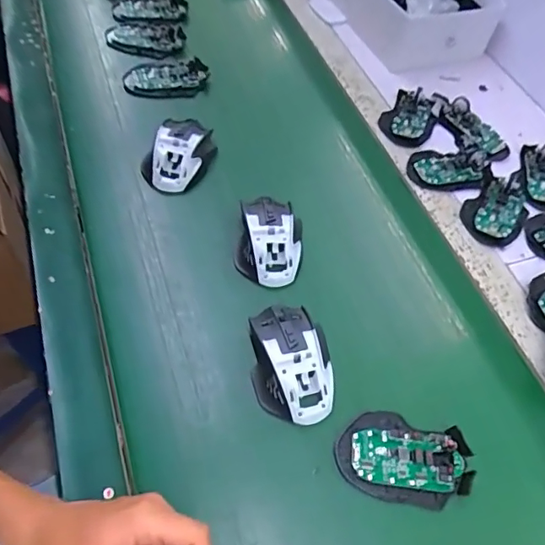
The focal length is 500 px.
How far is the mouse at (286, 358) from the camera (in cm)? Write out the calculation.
Opposite edges: (301, 305), (301, 425)
Physical size ~ 11.2 cm
Apparent size = 425 - 305 = 120 px
Distance = focal length * physical size / apparent size = 500 * 11.2 / 120 = 46.7 cm
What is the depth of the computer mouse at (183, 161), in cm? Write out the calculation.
Opposite edges: (198, 121), (158, 191)
Physical size ~ 9.9 cm
Apparent size = sqrt((198 - 158)**2 + (191 - 121)**2) = 81 px
Distance = focal length * physical size / apparent size = 500 * 9.9 / 81 = 61.1 cm
